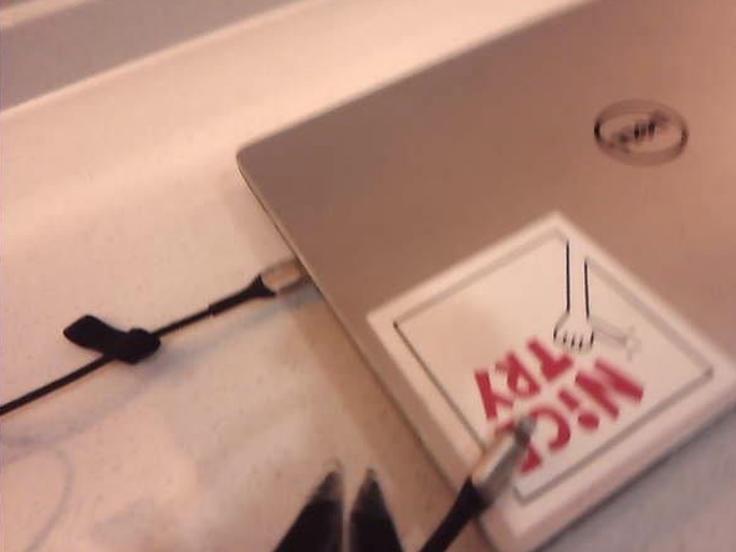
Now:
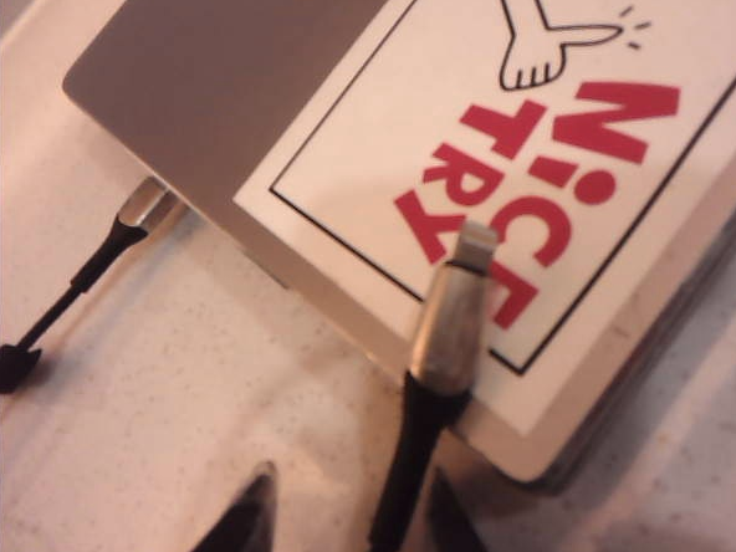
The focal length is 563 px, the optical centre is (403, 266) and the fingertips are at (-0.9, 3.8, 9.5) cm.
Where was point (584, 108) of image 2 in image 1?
[595, 374]
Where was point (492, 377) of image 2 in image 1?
[507, 498]
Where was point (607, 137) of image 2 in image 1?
[602, 396]
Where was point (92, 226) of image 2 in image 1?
[215, 261]
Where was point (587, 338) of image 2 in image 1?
[562, 498]
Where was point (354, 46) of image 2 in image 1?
[472, 258]
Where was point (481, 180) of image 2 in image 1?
[528, 385]
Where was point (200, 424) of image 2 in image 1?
[276, 443]
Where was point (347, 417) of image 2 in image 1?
[386, 479]
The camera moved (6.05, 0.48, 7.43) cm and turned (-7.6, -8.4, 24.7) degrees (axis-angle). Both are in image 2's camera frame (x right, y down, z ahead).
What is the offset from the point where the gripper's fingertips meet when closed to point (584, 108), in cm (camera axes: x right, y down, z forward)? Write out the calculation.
Same point in image 1: (595, 374)
Lens distortion: small
Corrected for the turn = (595, 374) rotated by (7.6, 8.4, -24.7) degrees = (702, 192)
Disparity in x = 702 - 584 = 118 px
Pixels from centre = 702 - 403 = 299 px
Depth = (focal length * move right - pixels from centre * move ahead) / disparity = (563 * 6.05 - 299 * 7.43) / 118 = (3406.15 - 2221.57) / 118 = 1184.58 / 118 = 10.0 cm
Right of the camera = (x - centre x) * depth / focal length = (584 - 403) * 10.0 / 563 = 3.2 cm
Down from the camera = (y - centre y) * depth / focal length = (108 - 266) * 10.0 / 563 = -2.8 cm
Offset = (right, down, depth) - fingertips = (3.2, -2.8, 10.0) - (-0.9, 3.8, 9.5) = (4.1, -6.6, 0.5) cm
Is that point where the fingertips would close? no
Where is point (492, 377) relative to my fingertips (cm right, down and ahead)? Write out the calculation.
Same point in image 1: (507, 498)
Lens distortion: small
Corrected for the turn = (507, 498) rotated by (7.6, 8.4, -24.7) degrees = (661, 344)
Disparity in x = 661 - 492 = 169 px
Pixels from centre = 661 - 403 = 258 px
Depth = (focal length * move right - pixels from centre * move ahead) / disparity = (563 * 6.05 - 258 * 7.43) / 169 = (3406.15 - 1916.94) / 169 = 1489.21 / 169 = 8.8 cm
Right of the camera = (x - centre x) * depth / focal length = (492 - 403) * 8.8 / 563 = 1.4 cm
Down from the camera = (y - centre y) * depth / focal length = (377 - 266) * 8.8 / 563 = 1.7 cm
Offset = (right, down, depth) - fingertips = (1.4, 1.7, 8.8) - (-0.9, 3.8, 9.5) = (2.3, -2.1, -0.7) cm
Is that point where the fingertips would close? no
